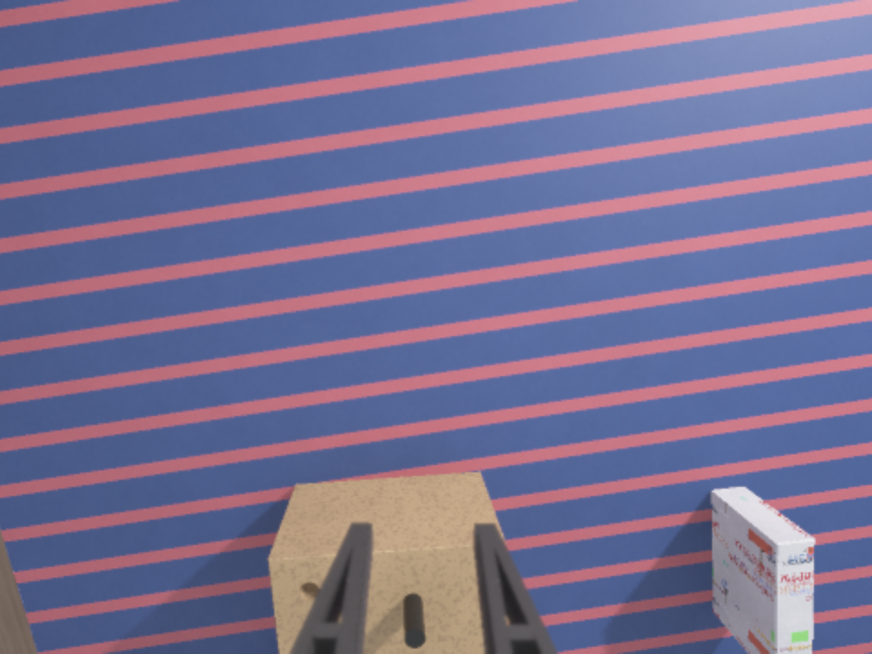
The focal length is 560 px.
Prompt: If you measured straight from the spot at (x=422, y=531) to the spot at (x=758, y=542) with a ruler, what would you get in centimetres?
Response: 18.2

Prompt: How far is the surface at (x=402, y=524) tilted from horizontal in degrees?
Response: 90

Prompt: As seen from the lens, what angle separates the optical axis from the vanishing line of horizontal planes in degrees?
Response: 79

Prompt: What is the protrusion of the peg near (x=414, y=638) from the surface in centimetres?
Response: 2.4

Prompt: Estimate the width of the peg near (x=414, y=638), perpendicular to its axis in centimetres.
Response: 0.9

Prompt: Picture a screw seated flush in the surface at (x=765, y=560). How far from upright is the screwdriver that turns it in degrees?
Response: 90

